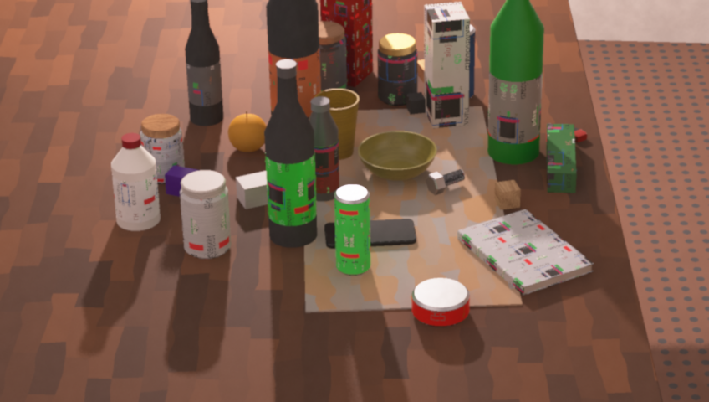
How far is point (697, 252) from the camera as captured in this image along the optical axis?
4.424 m

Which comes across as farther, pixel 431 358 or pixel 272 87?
pixel 272 87

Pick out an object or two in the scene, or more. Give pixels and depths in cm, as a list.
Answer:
- bowl [397,154]: 308.1 cm
- bolt [443,181]: 297.1 cm

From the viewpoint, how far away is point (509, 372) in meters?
2.562

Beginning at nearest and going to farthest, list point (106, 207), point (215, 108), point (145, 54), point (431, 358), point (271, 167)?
point (431, 358)
point (271, 167)
point (106, 207)
point (215, 108)
point (145, 54)

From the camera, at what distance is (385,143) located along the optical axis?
308.2cm

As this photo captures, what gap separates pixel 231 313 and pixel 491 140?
24.21 inches

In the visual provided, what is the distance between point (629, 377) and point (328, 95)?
811 mm

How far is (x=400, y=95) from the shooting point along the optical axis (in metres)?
3.241

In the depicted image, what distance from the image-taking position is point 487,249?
9.208 feet

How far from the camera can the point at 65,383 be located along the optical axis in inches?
100.75

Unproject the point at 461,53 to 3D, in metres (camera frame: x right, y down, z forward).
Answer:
(0.184, -0.252, 3.111)

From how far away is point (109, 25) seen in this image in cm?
356.8

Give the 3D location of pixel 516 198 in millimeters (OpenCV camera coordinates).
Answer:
(261, -3, 2933)

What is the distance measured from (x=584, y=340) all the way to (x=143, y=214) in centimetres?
74.2

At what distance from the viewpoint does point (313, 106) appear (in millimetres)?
2899

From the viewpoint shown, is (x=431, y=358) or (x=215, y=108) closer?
(x=431, y=358)

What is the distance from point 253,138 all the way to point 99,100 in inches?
14.44
